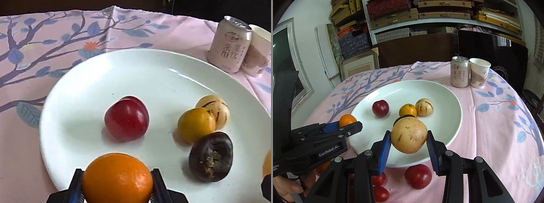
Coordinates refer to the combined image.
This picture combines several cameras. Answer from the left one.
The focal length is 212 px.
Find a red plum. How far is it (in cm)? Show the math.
Pixel: (127, 119)
Endpoints: (108, 133), (146, 108)
Apparent size = sqrt((146 - 108)^2 + (133 - 108)^2) = 45 px
Actual size ≈ 4.1 cm
Distance = focal length * actual size / apparent size = 212 * 4.1 / 45 = 19.3 cm
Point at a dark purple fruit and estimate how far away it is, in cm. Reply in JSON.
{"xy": [211, 157], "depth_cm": 16.6}
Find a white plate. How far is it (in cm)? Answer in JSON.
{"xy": [78, 89], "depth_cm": 22.5}
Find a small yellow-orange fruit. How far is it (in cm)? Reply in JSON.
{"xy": [196, 125], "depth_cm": 18.5}
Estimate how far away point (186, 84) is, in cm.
27.0
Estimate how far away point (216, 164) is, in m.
0.166
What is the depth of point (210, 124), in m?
0.183
